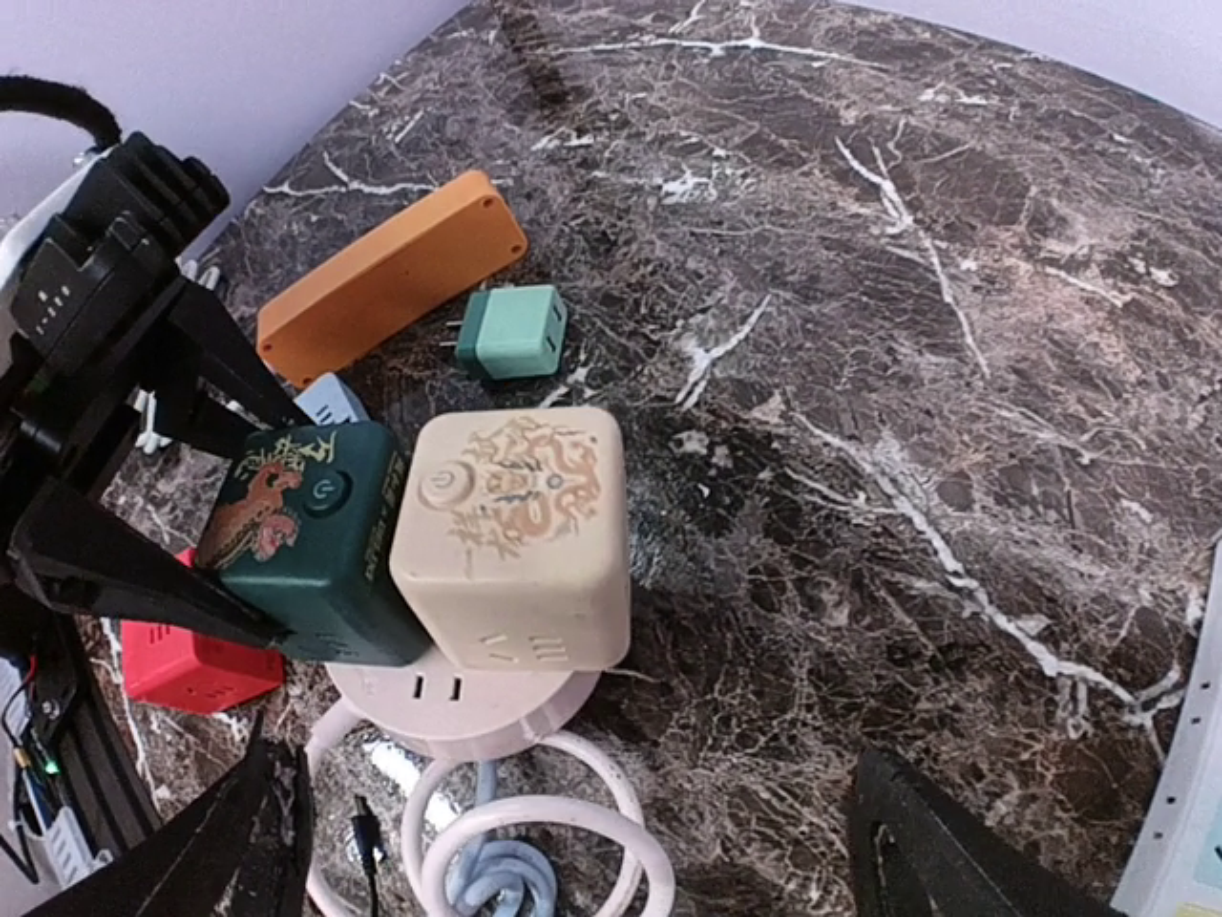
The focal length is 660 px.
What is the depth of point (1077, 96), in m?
0.288
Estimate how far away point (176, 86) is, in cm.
44.1
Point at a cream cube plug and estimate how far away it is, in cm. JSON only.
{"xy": [510, 535], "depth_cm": 15.1}
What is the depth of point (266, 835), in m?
0.071
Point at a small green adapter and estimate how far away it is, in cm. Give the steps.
Pixel: (510, 339)
Endpoints: (461, 332), (564, 332)
Size in pixels = 564 - 461 = 103 px
Real size ~ 4.9 cm
Depth = focal length * real size / size in pixels = 660 * 4.9 / 103 = 31.4 cm
